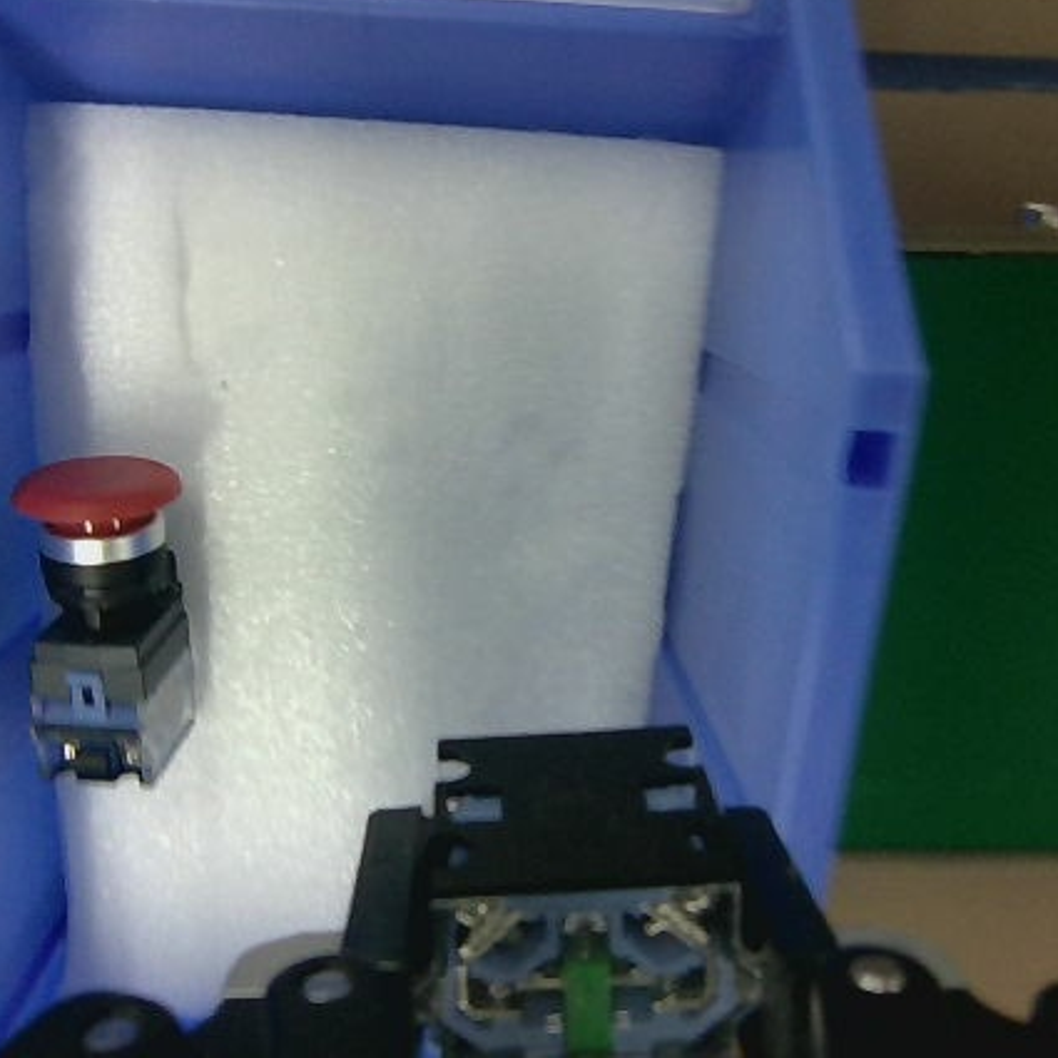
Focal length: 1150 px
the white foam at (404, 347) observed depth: 28.3 cm.
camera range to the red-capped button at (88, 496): 26.5 cm.
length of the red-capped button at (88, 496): 3.6 cm.
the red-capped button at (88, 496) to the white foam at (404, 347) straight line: 8.2 cm.
